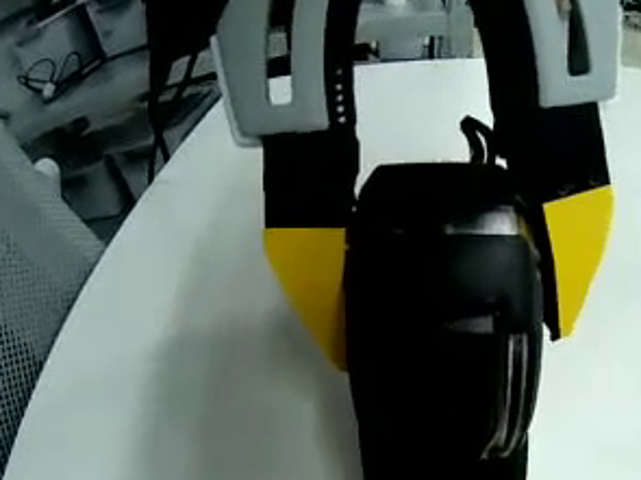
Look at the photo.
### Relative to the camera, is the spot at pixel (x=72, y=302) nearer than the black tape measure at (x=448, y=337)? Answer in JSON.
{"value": false}

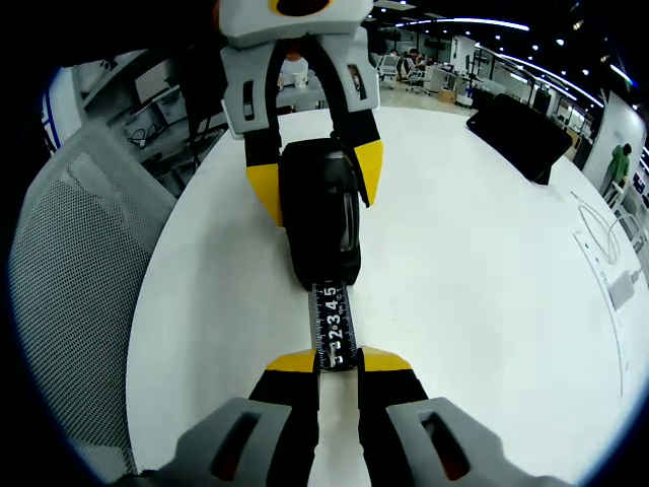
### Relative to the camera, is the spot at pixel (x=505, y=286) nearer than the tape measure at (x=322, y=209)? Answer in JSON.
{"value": false}

